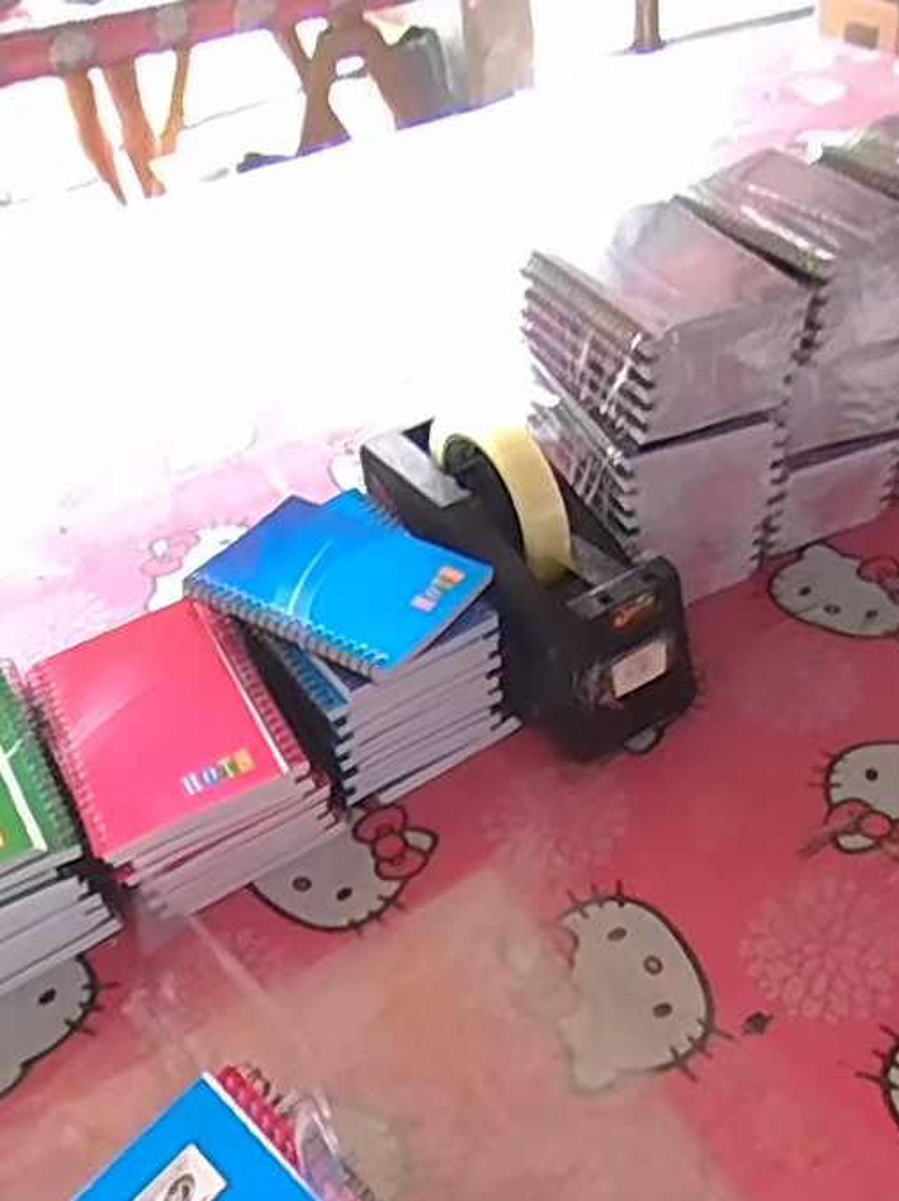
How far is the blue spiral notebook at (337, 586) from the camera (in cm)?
50.3
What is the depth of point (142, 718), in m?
0.469
